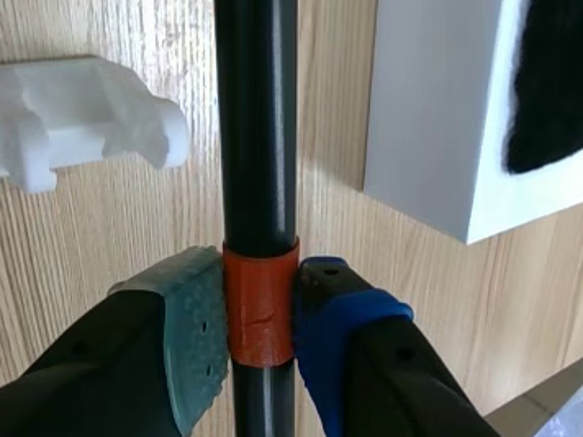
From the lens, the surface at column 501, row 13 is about 0.26 meters away.
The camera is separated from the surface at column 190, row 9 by 0.27 meters.
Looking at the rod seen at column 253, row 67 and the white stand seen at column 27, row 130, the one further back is the white stand.
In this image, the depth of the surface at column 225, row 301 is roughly 0.12 meters.
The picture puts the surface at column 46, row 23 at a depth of 0.24 meters.
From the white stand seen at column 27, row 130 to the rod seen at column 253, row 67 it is 0.13 meters.
